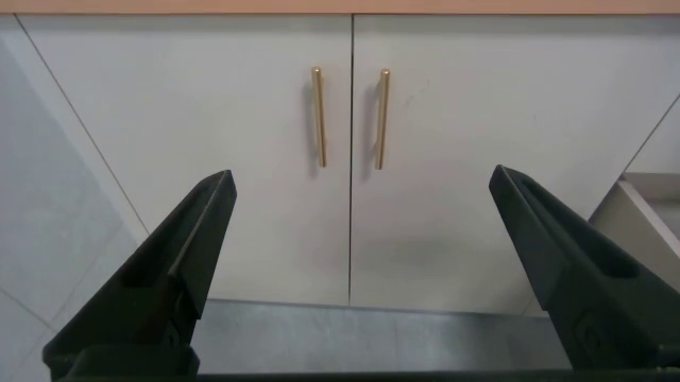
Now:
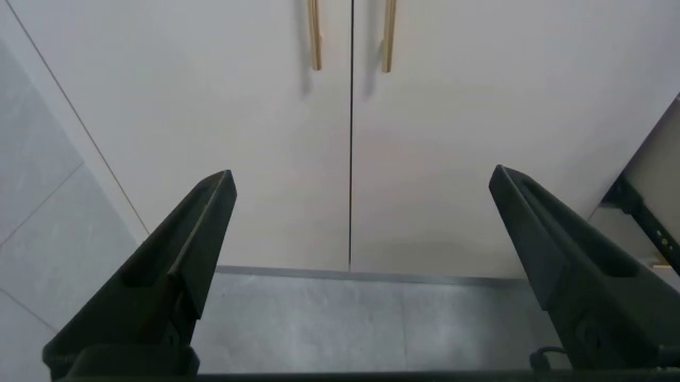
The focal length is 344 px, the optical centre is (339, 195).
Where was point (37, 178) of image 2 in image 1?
[88, 241]
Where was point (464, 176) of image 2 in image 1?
[447, 236]
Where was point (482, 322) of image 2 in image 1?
[467, 349]
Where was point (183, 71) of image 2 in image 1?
[211, 159]
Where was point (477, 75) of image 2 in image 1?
[455, 166]
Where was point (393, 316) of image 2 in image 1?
[388, 344]
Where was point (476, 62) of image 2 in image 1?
[453, 157]
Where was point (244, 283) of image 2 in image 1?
[256, 312]
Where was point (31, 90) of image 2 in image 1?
[85, 171]
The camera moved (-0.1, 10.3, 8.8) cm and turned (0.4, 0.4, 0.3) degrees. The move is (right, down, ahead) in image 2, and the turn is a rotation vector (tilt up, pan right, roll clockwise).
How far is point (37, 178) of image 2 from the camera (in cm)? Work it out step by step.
Match in image 1: (88, 241)
Lens distortion: small
With the camera's turn undone = (88, 241) rotated by (-0.4, -0.4, -0.3) degrees = (84, 245)
Parallax in y = 245 - 178 = 67 px
Pixels from centre = 245 - 195 = 50 px
Depth = (focal length * move down - pixels from centre * move ahead) / parallax = (344 * 10.3 - 50 * 8.8) / 67 = (3543.2 - 440) / 67 = 3103.2 / 67 = 46.3 cm
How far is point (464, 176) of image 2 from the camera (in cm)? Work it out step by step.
Match in image 1: (447, 236)
Lens distortion: small
With the camera's turn undone = (447, 236) rotated by (-0.4, -0.4, -0.3) degrees = (445, 238)
Parallax in y = 238 - 176 = 62 px
Pixels from centre = 238 - 195 = 43 px
Depth = (focal length * move down - pixels from centre * move ahead) / parallax = (344 * 10.3 - 43 * 8.8) / 62 = (3543.2 - 378.4) / 62 = 3164.8 / 62 = 51.0 cm
